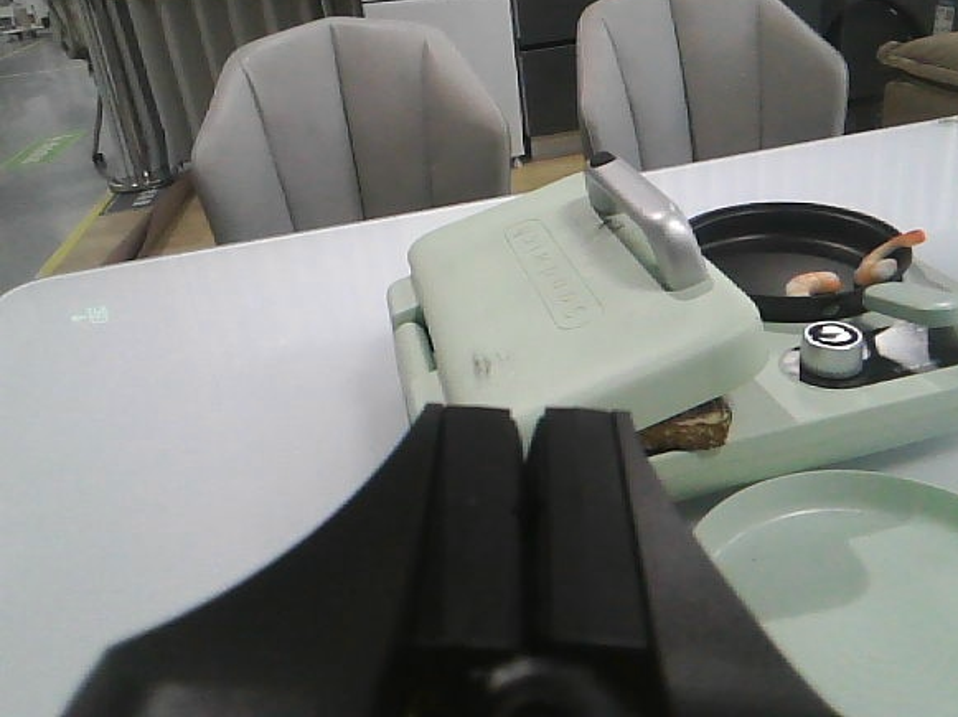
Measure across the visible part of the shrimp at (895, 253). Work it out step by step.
Physical size ~ 5.8 cm
Edge pixels: (856, 283), (924, 232)
Apparent size = sqrt((924 - 856)**2 + (283 - 232)**2) = 85 px
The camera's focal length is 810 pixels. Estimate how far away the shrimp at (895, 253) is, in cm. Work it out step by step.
Distance = focal length * physical size / apparent size = 810 * 5.8 / 85 = 55.3 cm
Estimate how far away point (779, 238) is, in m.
0.637
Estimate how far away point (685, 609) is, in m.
0.075
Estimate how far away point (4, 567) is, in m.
0.470
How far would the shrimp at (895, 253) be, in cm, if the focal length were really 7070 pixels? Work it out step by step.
Distance = focal length * physical size / apparent size = 7070 * 5.8 / 85 = 482.4 cm
